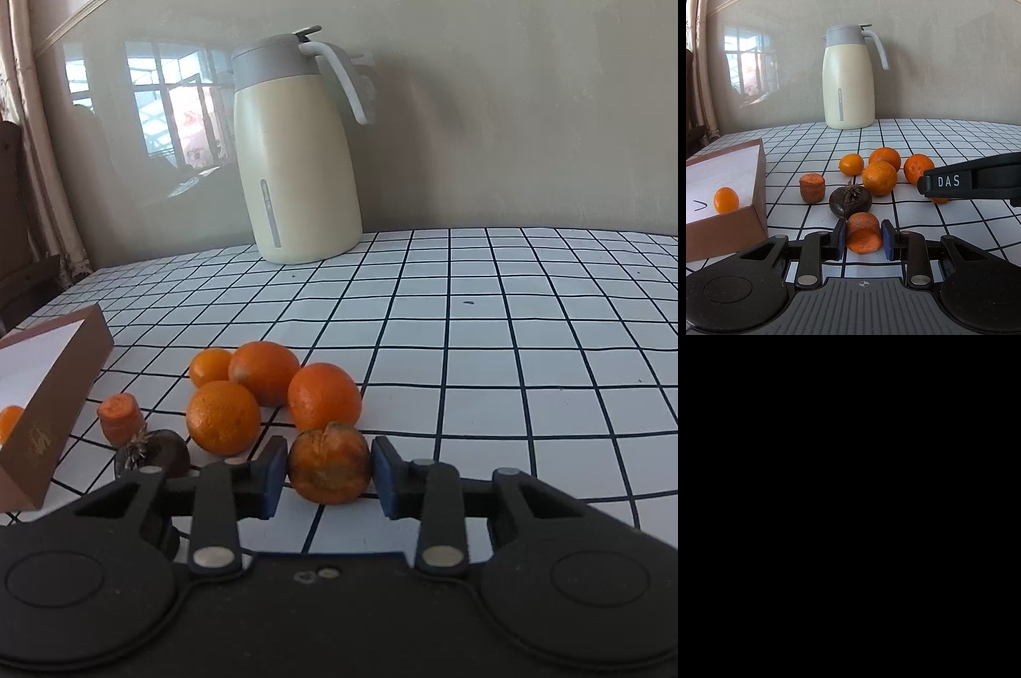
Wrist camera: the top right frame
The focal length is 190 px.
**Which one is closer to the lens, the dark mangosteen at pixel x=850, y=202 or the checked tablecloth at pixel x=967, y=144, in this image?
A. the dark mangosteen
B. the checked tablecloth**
A.

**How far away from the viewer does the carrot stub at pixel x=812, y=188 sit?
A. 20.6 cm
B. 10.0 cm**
A.

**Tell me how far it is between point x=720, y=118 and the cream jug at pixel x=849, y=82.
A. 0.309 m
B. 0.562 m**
B.

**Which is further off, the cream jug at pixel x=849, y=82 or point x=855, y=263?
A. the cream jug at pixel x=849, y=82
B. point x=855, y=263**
A.

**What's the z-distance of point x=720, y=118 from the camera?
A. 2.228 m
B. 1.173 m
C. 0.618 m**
C.

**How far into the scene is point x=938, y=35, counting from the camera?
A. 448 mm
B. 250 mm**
A.

